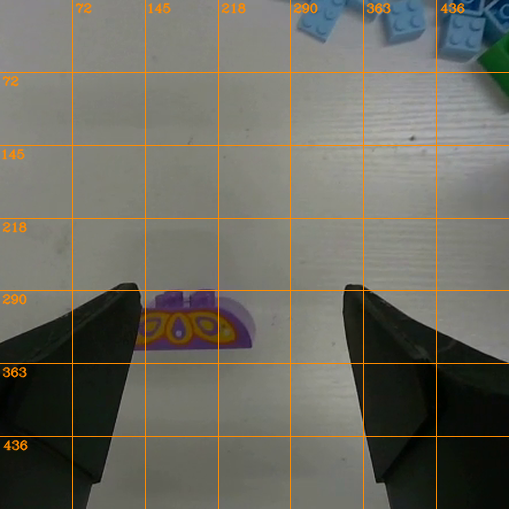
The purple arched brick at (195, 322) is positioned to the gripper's left.
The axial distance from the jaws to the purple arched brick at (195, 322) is 1.6 cm.
